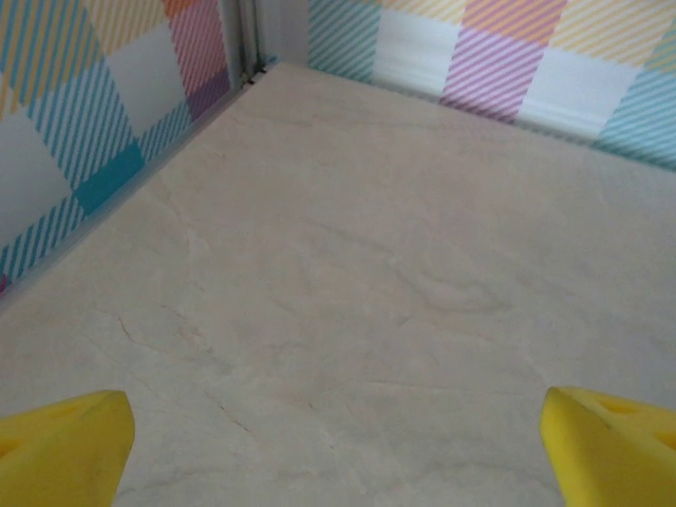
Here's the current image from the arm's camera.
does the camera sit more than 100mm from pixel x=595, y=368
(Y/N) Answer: Y
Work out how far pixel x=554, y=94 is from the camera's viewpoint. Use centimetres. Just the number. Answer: 43.3
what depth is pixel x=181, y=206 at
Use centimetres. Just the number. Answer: 35.7
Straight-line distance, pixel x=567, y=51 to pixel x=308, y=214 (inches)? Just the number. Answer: 11.9
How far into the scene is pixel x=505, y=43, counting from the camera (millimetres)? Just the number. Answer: 419
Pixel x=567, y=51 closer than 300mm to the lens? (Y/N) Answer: N
